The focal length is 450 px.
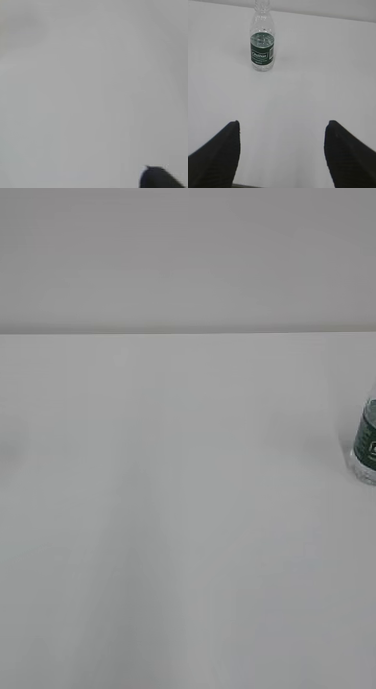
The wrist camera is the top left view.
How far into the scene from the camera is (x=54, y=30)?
22.00 inches

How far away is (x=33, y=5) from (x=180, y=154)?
0.28m

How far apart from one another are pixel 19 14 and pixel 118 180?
263 millimetres

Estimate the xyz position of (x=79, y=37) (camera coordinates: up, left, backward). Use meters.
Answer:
(0.068, 0.018, -0.552)

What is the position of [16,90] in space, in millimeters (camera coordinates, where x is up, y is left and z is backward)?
(4, 86, -495)

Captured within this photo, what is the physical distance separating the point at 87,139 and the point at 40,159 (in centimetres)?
5.2

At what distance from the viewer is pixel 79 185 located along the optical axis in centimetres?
42.4

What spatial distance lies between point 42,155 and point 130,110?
10.7 centimetres

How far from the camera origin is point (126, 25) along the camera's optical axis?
0.57 meters

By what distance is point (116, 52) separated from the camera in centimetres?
53.8

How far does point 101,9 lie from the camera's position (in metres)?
0.59

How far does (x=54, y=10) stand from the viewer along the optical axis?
0.58m

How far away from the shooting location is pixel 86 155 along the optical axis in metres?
0.45

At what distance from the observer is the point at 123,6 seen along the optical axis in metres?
0.59

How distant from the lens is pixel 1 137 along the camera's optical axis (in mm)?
453

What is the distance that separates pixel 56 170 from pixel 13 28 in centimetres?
21.1

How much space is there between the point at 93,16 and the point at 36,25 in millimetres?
73

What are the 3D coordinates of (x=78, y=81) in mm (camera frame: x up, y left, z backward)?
(14, 17, -507)
